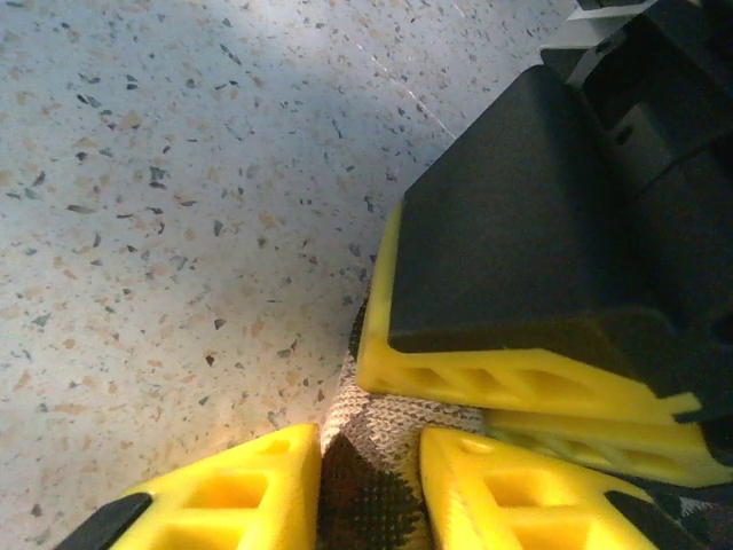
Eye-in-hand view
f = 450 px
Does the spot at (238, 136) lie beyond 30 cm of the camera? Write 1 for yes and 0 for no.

0

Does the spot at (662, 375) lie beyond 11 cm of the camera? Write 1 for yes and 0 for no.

0

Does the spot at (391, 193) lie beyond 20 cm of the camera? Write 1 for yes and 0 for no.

0

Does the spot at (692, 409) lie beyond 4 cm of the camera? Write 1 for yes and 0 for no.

1

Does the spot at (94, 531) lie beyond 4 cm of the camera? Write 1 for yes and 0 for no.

1

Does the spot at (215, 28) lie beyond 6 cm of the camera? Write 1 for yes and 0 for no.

1

